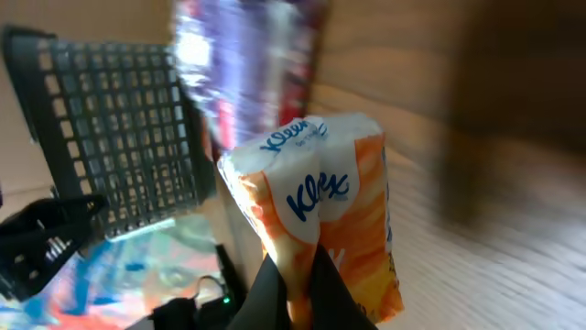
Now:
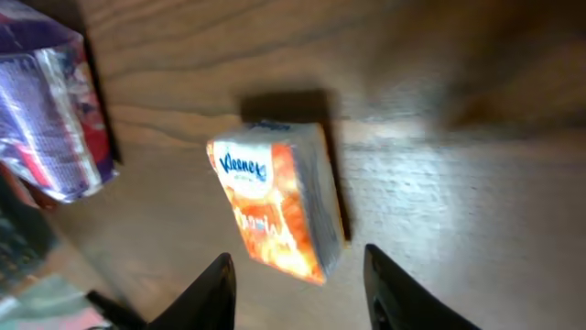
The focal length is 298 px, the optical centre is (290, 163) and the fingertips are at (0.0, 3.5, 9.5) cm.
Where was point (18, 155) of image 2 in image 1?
[218, 111]
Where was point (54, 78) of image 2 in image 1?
[279, 38]
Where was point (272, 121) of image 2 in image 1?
out of view
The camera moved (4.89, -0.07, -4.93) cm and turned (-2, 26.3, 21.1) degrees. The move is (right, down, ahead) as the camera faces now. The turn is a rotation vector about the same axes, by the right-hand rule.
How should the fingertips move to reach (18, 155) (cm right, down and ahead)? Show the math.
Match in image 1: (218, 111)
Lens distortion: small
Without the rotation = (218, 111) rotated by (2, -26.3, -21.1) degrees = (21, 152)
Parallax in x = 21 - 18 = 3 px, too small to triangulate
Estimated depth ≈ 19.7 cm
Right of the camera ≈ -18.2 cm
Down from the camera ≈ -0.6 cm
Offset = (right, down, depth) - fingertips = (-18.2, -0.6, 19.7) - (0.0, 3.5, 9.5) = (-18.2, -4.1, 10.2) cm
If I closed now, would that point be between the fingertips? no
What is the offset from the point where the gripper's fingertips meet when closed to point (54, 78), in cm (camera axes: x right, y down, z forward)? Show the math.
Match in image 1: (279, 38)
Lens distortion: small
Without the rotation = (279, 38) rotated by (2, -26.3, -21.1) degrees = (71, 45)
Parallax in y = 45 - 78 = -33 px
Pixels from centre = 45 - 163 = -118 px
Depth = (focal length · move down - pixels from centre · move ahead) / parallax = (298 · (-0.07) - (-118) · (-4.93)) / (-33) = (-20.86 - 581.74) / (-33) = -602.6 / (-33) = 18.3 cm
Right of the camera ≈ -14.7 cm
Down from the camera ≈ -5.3 cm
Offset = (right, down, depth) - fingertips = (-14.7, -5.3, 18.3) - (0.0, 3.5, 9.5) = (-14.7, -8.8, 8.8) cm
If I closed now, would that point be between the fingertips? no
